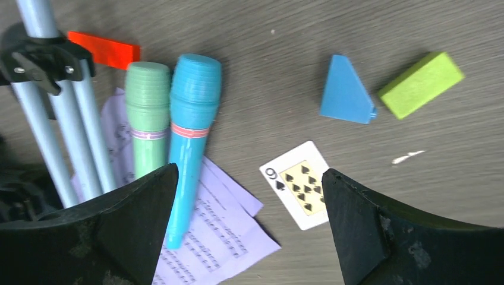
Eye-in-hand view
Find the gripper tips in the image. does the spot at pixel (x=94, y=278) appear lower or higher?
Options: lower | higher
lower
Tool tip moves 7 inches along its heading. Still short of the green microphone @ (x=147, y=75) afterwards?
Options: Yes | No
No
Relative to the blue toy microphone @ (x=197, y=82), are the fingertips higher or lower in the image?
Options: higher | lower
lower
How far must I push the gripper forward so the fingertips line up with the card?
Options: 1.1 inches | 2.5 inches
2.5 inches
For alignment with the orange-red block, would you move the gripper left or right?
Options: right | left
left
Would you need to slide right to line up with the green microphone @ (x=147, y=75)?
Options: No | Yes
No
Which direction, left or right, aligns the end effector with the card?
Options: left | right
right
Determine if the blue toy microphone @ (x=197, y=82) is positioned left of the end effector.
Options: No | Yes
Yes
